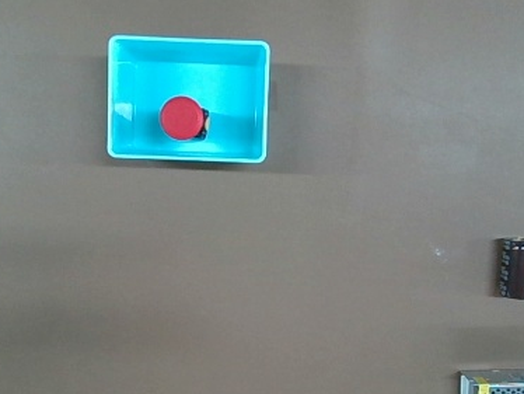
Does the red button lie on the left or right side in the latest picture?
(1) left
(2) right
1
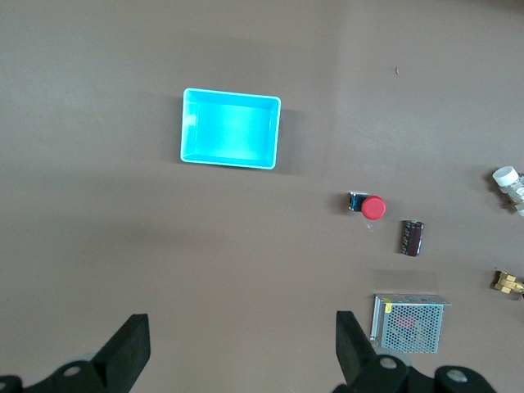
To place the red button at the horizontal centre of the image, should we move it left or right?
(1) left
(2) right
1
